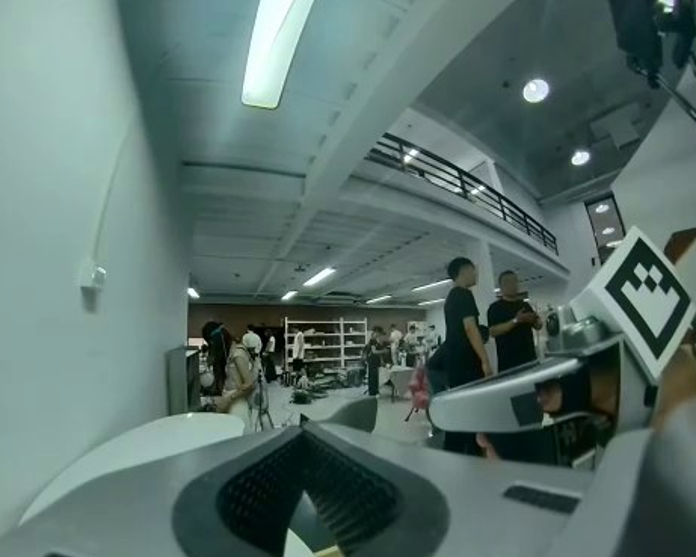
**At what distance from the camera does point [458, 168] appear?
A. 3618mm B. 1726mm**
A. 3618mm

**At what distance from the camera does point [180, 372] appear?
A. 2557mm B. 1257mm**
B. 1257mm

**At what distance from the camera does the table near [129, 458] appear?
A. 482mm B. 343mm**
B. 343mm

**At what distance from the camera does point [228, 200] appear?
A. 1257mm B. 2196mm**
B. 2196mm

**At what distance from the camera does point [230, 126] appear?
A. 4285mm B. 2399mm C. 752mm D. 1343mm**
D. 1343mm

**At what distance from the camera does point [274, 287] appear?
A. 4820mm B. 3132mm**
A. 4820mm

